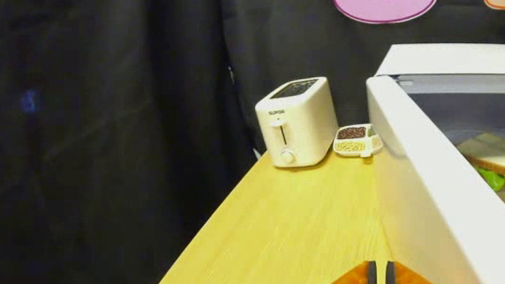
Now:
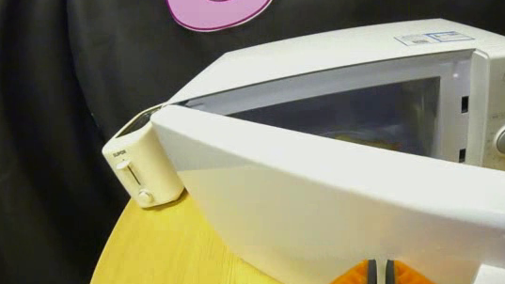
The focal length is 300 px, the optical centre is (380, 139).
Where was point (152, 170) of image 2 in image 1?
[304, 133]
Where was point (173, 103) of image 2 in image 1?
[383, 75]
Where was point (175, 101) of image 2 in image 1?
[382, 73]
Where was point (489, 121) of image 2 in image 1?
out of view
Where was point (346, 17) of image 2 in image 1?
[492, 33]
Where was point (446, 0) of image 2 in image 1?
out of view
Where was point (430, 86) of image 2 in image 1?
out of view
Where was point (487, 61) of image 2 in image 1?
out of view
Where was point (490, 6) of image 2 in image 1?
out of view
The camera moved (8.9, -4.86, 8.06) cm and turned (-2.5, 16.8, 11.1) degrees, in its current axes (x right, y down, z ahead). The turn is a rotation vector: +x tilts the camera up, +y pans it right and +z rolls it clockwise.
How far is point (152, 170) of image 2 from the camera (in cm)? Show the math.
Same point in image 1: (304, 133)
Lens distortion: too large to triangulate
Depth ≈ 39.5 cm
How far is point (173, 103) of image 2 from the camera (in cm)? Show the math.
Same point in image 1: (383, 75)
Lens distortion: too large to triangulate
Depth ≈ 23.3 cm
